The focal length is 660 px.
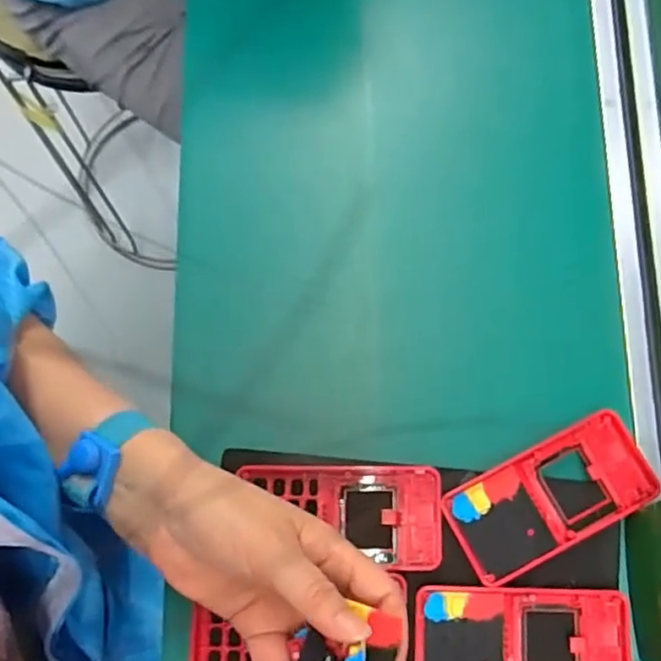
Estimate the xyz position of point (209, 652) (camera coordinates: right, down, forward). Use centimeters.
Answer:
(-7.0, 18.7, 35.5)

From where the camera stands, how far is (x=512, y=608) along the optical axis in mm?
349

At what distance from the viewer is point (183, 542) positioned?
12.17 inches

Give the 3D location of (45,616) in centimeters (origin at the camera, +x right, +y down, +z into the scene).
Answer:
(-14.9, 15.2, 33.4)

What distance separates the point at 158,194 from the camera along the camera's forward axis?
1576 mm

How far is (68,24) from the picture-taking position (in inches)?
33.16

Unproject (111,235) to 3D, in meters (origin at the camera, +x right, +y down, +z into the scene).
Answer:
(-0.390, -0.150, 1.298)

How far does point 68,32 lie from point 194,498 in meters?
0.707

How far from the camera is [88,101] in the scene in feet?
4.715

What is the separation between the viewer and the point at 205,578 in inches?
12.24

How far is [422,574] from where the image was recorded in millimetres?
358

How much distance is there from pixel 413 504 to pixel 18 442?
0.214 m

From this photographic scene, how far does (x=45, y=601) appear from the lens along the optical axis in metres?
0.331

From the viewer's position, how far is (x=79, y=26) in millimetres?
837
